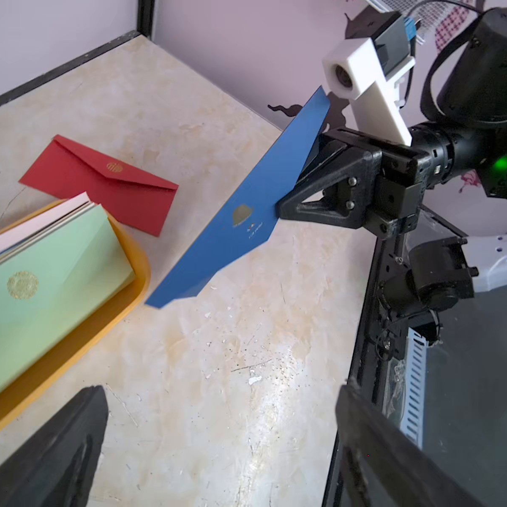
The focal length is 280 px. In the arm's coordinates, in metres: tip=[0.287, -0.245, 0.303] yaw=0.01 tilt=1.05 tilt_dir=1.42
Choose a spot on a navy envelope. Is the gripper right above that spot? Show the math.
Navy envelope: pixel (238, 229)
Spot straight below the gripper: (148, 424)
Offset right in the image ≈ 0.045 m
Offset up in the image ≈ 0.132 m
Image right, in the arm's axes = (cos(yaw), sin(yaw)) = (cos(0.01), sin(0.01)) = (1.000, 0.010)
Image up, in the arm's axes = (-sin(yaw), cos(yaw)) = (-0.010, 1.000)
Move = offset right × image right + offset up × image up = 0.045 × (1.000, 0.010) + 0.132 × (-0.010, 1.000) = (0.044, 0.132) m
Goal = tip + move = (0.287, -0.245) + (0.044, 0.132) = (0.331, -0.113) m
Length of the move = √(0.044² + 0.132²) = 0.139 m
Lined up (within 0.02 m)? 0.139 ≥ 0.02, so no
